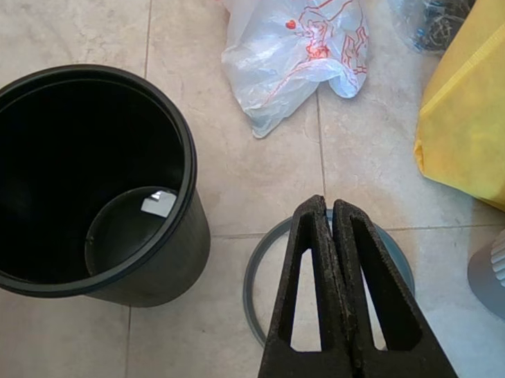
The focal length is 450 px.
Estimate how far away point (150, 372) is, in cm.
63.6
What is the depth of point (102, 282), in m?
0.410
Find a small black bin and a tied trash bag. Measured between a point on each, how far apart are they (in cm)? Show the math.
Small black bin: pixel (67, 171), depth ~ 61.5 cm
Tied trash bag: pixel (298, 20), depth ~ 68.9 cm
Difference across the image ~ 40.0 cm
Depth difference = 68.9 - 61.5 = 7.4 cm
Total distance = sqrt(difference across the image**2 + depth difference**2) = sqrt(40.0**2 + 7.4**2) = 40.7 cm
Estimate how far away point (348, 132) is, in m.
0.763
